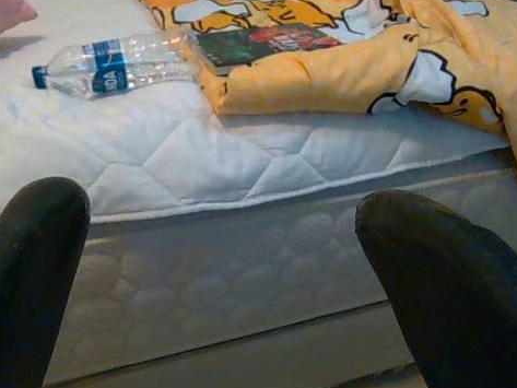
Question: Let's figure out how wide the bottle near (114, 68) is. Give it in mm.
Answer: Something like 66 mm.

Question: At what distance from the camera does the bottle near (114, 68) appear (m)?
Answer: Close to 0.530 m.

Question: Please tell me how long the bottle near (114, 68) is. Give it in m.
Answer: Around 0.197 m long.

